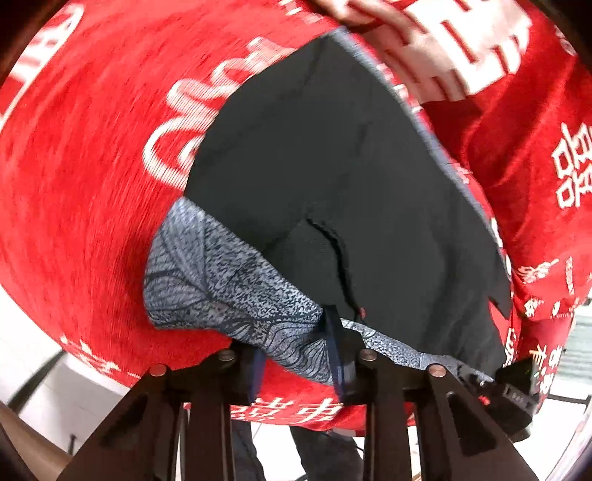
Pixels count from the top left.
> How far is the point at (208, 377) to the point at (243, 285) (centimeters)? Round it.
4
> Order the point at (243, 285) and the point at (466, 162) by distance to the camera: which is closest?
point at (243, 285)
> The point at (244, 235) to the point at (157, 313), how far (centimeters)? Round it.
6
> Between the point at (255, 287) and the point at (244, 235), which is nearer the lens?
point at (255, 287)
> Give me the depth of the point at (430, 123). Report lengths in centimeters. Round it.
29
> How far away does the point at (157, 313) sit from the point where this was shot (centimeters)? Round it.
9
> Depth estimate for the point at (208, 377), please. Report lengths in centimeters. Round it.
7
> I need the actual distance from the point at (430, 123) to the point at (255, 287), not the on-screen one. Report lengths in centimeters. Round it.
38
